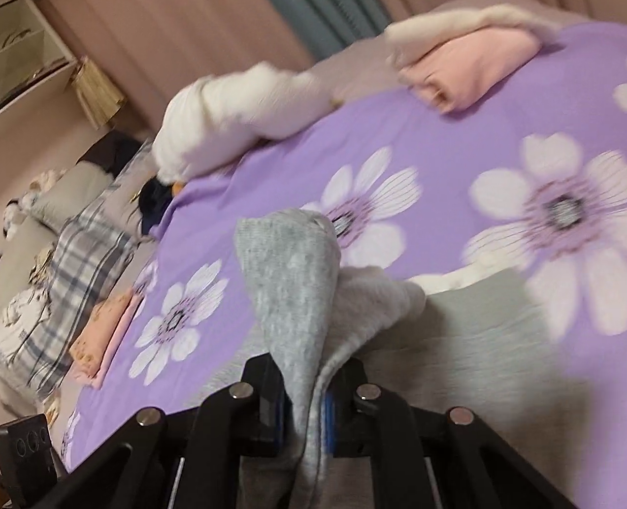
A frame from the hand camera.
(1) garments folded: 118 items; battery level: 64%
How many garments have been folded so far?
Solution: So far, 118 items have been folded.
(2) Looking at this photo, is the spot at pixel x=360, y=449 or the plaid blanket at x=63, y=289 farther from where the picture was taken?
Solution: plaid blanket at x=63, y=289
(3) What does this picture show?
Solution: A two-fingered black gripper is holding a piece of grey cloth over a purple bed cover with white flowers.
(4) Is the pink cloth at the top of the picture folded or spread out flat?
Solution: Folded
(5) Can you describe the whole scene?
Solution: A black gripper pinches grey fabric above a purple cover printed with large white flowers. Folded pink and cream cloths and a white bundle lie around the edges of the cover. On the left there are cushions, a black and white plaid cloth and a shelf, with curtains in the background.
